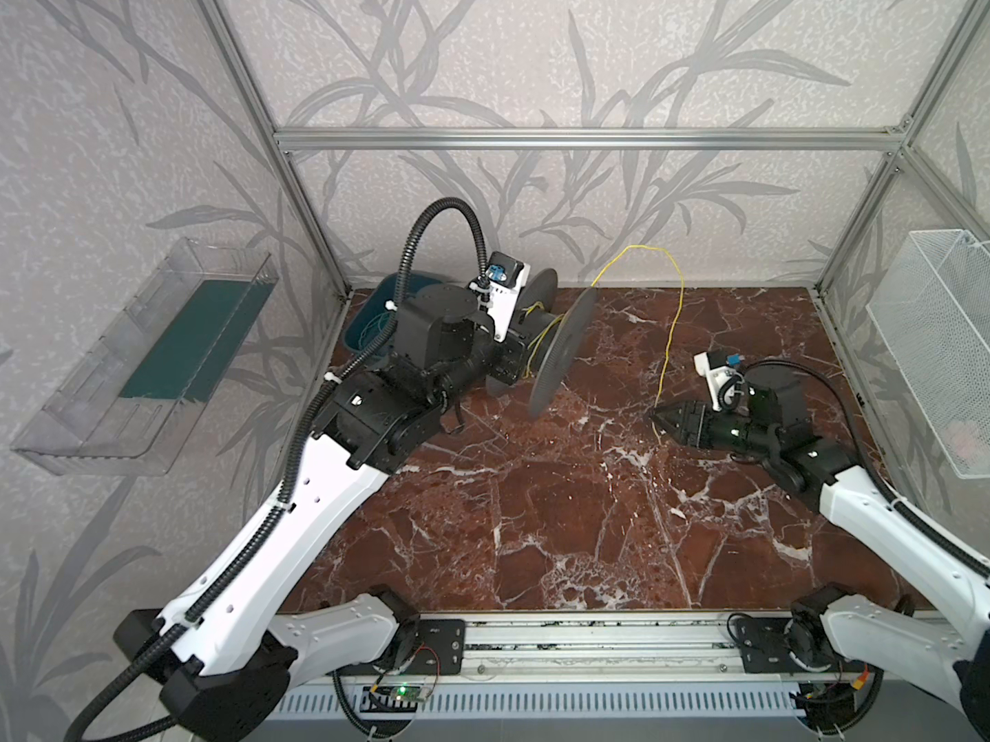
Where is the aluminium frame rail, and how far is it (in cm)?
(288, 142), 95.9 cm
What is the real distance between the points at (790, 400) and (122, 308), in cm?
85.6
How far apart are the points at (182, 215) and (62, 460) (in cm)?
38.8
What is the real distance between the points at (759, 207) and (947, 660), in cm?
87.2
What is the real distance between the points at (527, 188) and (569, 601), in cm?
78.3
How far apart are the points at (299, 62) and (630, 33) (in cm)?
57.0
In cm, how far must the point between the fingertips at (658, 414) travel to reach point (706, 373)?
10.8
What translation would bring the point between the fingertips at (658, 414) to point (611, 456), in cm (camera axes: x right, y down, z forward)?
-6.0, 10.6, 15.8
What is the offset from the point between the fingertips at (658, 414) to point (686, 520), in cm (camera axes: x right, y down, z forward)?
6.4, 19.6, 8.0
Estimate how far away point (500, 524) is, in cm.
87.5
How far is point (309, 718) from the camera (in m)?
0.704
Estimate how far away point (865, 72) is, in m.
0.896
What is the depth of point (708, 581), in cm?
81.6
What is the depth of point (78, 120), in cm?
60.1
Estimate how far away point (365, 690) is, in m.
0.718
